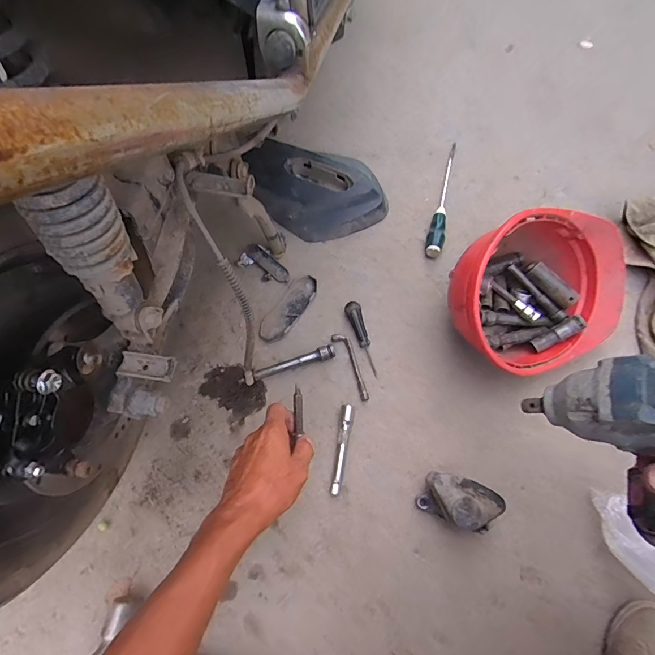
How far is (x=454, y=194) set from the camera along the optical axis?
759 mm

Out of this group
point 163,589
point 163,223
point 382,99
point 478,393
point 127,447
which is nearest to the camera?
point 163,589

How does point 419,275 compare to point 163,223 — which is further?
point 419,275

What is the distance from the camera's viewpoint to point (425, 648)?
488 mm

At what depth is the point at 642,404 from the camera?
25.8 centimetres

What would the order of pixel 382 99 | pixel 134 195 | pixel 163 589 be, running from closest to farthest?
pixel 163 589, pixel 134 195, pixel 382 99

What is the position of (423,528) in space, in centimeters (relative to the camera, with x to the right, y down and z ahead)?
(13.1, 27.3, 54.0)

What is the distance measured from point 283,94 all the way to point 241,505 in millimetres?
323

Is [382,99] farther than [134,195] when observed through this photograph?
Yes

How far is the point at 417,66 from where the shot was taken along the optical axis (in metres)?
0.884

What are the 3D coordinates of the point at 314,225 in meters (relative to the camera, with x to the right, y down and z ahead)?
(-0.023, -0.182, 0.710)

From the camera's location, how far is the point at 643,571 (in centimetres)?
49.6

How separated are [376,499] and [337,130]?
2.408 feet

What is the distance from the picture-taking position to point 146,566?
20.63 inches

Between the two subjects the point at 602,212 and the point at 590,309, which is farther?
the point at 602,212

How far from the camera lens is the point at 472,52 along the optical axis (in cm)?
91.8

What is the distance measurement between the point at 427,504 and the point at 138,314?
435 mm

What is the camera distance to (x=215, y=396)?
2.014ft

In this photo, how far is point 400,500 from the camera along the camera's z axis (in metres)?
0.555

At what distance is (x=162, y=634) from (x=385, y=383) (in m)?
0.419

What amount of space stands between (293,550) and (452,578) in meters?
0.211

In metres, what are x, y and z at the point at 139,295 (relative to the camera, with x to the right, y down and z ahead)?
(-0.154, -0.026, 0.326)

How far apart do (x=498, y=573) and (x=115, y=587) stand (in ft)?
1.645
